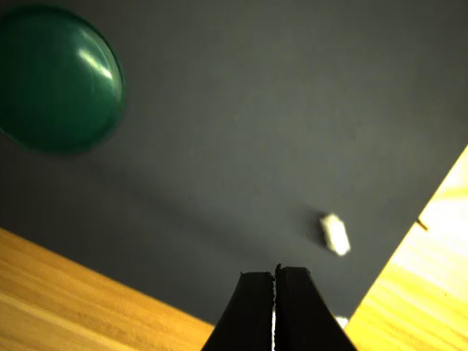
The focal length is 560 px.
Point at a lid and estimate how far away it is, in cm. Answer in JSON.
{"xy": [49, 78], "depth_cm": 30.1}
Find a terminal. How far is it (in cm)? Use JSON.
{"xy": [334, 234], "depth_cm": 34.6}
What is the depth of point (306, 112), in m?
0.336
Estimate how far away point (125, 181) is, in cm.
32.2
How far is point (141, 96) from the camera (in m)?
0.316
